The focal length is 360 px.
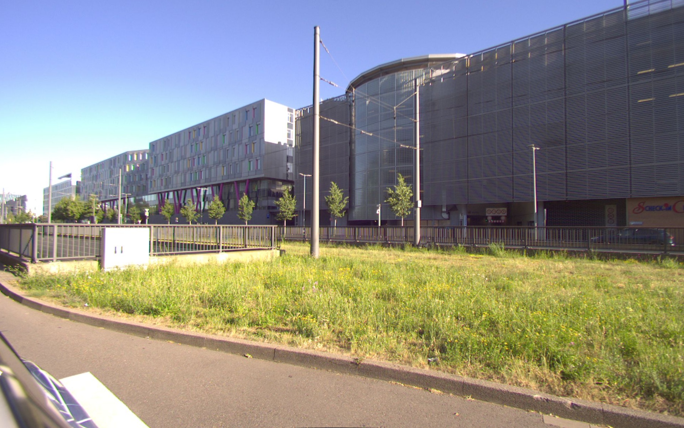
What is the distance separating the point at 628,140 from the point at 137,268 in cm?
4331

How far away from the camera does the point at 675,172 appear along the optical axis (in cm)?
3266

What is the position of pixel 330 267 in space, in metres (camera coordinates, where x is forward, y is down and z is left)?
(11.47, 1.72, 0.22)

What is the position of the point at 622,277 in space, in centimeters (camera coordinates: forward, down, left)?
(964, 170, -775)

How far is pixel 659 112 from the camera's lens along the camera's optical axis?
110 ft

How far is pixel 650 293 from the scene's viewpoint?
6.78 metres

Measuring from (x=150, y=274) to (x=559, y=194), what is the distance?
4122cm

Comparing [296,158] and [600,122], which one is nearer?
[600,122]

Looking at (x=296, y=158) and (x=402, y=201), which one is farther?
(x=296, y=158)

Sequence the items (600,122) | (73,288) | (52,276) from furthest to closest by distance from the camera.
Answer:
(600,122)
(52,276)
(73,288)

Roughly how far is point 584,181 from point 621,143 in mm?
4600

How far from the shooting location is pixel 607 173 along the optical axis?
3583 cm

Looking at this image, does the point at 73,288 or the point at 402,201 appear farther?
the point at 402,201

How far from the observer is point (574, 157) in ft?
124

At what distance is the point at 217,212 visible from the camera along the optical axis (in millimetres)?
66008

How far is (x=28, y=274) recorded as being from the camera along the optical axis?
8764mm

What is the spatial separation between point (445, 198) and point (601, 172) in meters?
16.7

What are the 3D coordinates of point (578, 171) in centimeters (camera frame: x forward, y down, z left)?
(3842, -438, -2615)

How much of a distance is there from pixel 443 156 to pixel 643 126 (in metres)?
21.5

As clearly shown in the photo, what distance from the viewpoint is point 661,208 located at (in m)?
33.6

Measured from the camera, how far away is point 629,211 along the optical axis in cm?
3508

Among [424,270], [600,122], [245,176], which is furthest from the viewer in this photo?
[245,176]

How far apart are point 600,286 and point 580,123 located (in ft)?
122
